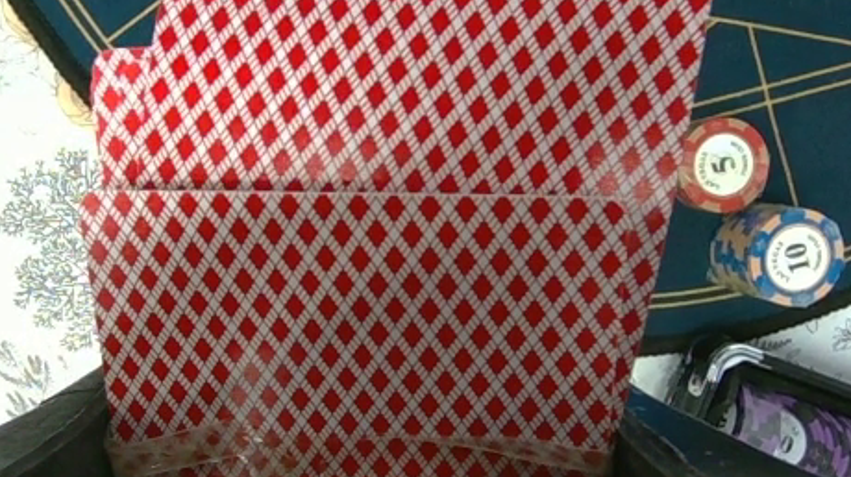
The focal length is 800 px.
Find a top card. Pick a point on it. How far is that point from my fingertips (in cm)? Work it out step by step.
Where the fingertips would meet: at (354, 349), depth ≈ 14.9 cm
Top card: at (446, 47), depth ≈ 9.1 cm
Ahead = object depth - fingertip depth = 9.1 - 14.9 = -5.8 cm
Right of the fingertips ≈ 1.1 cm
Down from the fingertips ≈ -4.1 cm
Total distance = sqrt(ahead^2 + right^2 + down^2) = sqrt((-5.8)^2 + 1.1^2 + (-4.1)^2) = 7.2 cm
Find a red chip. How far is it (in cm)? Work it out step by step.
Position in the image: (724, 169)
Edges: (724, 119), (724, 213)
Apparent span = 213 - 119 = 94 px
True span ≈ 4.0 cm
Depth = focal length * true span / apparent span = 800 * 4.0 / 94 = 34.0 cm
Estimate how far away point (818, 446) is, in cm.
33.2
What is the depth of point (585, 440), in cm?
9.8
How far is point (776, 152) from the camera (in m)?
0.352
